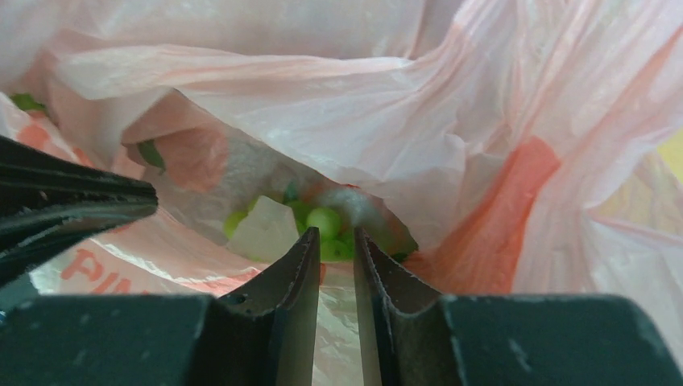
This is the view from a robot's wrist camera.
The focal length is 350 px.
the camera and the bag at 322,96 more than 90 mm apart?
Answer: Yes
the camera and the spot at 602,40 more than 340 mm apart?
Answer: No
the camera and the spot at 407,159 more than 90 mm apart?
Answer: Yes
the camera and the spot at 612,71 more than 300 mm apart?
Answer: No
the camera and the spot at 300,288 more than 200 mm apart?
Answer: No
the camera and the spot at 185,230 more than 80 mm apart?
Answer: Yes
